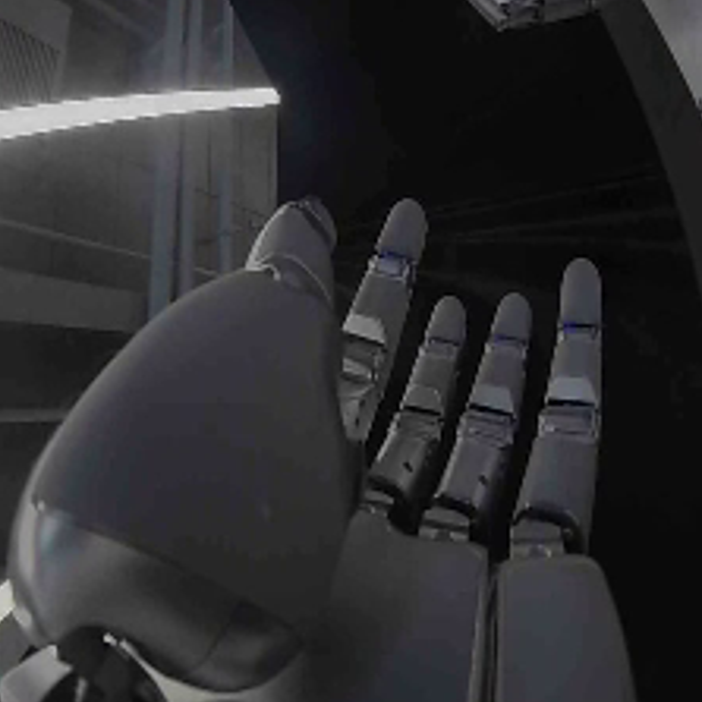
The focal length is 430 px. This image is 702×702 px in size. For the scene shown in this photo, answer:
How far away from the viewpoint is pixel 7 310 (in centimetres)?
150.1

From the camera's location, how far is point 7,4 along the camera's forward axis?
1.522 m

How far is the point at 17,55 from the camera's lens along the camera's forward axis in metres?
1.619

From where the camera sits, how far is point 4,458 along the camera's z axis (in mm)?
1978
